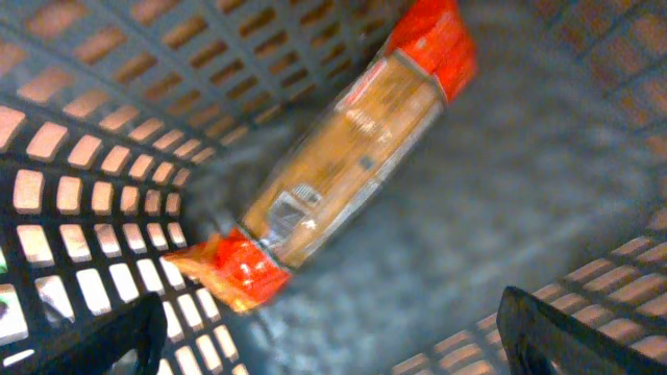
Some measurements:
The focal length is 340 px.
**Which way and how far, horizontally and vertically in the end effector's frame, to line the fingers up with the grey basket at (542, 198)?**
right: 16.5 cm, down: 5.2 cm

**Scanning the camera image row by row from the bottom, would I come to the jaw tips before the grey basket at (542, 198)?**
yes

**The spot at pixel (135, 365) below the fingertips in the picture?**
yes

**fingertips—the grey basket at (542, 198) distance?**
approx. 23.9 cm

